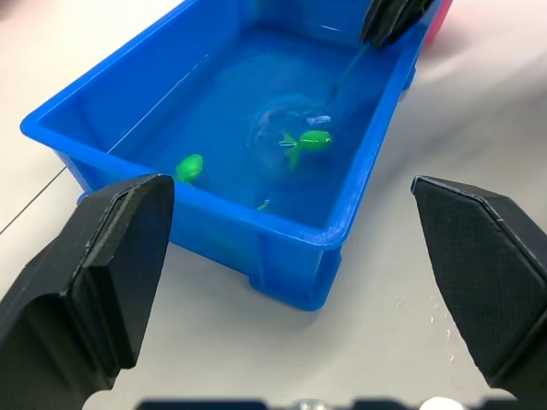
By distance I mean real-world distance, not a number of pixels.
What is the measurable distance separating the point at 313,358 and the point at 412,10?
23.5 centimetres

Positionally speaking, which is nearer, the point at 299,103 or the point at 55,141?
the point at 55,141

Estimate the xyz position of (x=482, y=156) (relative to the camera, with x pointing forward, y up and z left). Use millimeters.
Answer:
(272, 37, -158)

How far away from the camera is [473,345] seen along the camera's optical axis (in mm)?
74

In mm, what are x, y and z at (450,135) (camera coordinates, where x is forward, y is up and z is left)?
(285, 55, -140)

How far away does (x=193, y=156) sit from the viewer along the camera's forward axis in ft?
0.838

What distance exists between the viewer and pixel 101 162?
17.9cm

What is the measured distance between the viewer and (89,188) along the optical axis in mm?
222

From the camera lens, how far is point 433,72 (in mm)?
339

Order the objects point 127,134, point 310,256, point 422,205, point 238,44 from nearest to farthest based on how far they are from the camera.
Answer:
1. point 422,205
2. point 310,256
3. point 127,134
4. point 238,44

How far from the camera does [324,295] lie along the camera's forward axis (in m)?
0.197

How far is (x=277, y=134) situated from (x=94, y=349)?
23.0cm

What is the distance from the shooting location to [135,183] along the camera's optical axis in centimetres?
7.8

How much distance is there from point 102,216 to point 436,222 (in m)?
0.075

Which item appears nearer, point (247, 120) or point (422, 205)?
point (422, 205)

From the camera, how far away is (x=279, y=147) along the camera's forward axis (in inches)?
10.39

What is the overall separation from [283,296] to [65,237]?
15.1 cm

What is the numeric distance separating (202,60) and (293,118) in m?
0.098

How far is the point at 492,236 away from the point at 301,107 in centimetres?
24.3

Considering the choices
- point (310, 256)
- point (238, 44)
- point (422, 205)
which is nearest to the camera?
point (422, 205)

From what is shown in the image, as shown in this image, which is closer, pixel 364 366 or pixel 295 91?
pixel 364 366

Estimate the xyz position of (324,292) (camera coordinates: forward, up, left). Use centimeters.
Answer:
(19.7, -4.8, -2.7)

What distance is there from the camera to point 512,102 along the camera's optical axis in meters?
0.311
